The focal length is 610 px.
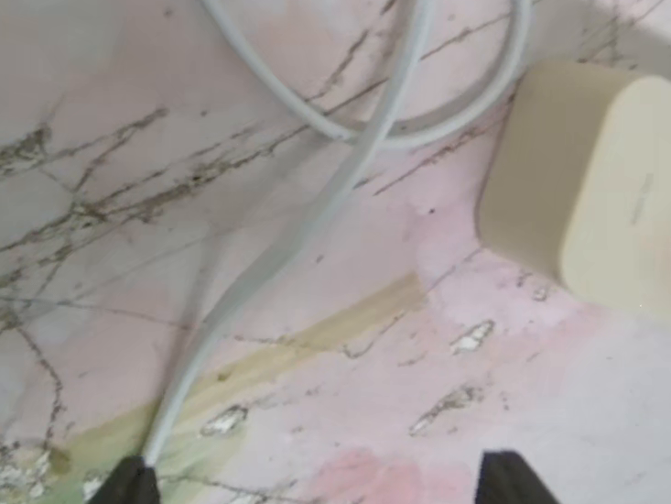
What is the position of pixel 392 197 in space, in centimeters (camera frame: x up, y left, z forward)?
(1.2, -1.3, 14.2)

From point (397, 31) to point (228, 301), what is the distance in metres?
0.07

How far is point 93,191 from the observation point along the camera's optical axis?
0.12 meters

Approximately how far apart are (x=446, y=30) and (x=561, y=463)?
120 mm

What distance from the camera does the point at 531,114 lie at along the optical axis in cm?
13.7

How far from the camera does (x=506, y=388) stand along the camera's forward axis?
0.563 feet

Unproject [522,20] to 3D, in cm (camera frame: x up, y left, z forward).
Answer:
(5.1, -4.3, 13.8)

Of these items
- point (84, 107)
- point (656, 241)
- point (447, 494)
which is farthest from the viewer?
point (447, 494)

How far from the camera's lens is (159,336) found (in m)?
0.13

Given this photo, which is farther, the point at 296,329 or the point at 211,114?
the point at 296,329

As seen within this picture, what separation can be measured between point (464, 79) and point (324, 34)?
1.42 inches

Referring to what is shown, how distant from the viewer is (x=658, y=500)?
0.681ft

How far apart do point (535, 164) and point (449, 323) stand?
0.145ft

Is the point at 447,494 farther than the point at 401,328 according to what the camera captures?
Yes

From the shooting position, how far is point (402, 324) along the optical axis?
15.3cm

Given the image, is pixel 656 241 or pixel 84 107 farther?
pixel 656 241

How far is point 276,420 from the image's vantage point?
5.85 inches

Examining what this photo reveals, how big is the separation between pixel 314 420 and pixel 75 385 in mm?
54

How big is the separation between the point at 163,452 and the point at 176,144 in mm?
63

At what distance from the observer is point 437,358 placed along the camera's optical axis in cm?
16.0

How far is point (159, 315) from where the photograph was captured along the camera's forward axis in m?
0.13

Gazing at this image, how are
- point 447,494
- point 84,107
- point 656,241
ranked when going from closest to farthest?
1. point 84,107
2. point 656,241
3. point 447,494

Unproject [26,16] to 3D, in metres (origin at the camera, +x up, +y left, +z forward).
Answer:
(0.039, 0.055, 0.104)
